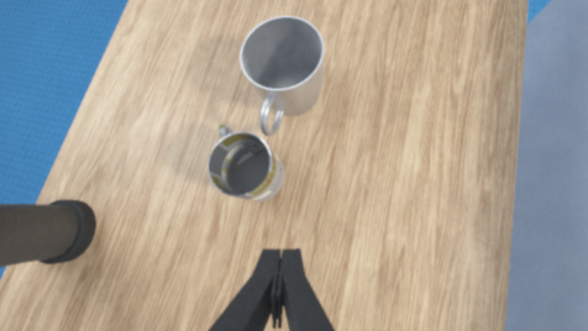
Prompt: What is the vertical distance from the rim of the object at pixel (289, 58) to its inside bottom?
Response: 8.7 centimetres

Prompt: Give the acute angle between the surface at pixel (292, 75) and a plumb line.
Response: 90°

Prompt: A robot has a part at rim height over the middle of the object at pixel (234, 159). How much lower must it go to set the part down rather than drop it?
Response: 7.1 centimetres

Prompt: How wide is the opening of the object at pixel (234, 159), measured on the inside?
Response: 7.1 centimetres

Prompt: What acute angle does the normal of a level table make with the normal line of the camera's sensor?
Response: 15°

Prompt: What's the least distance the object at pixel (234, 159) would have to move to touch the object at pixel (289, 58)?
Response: 0.9 centimetres

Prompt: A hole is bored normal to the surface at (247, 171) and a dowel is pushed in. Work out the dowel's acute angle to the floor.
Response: 90°

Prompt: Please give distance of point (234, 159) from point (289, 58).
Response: 17.0 centimetres

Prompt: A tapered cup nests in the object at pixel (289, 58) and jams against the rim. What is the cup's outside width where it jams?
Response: 9.5 centimetres

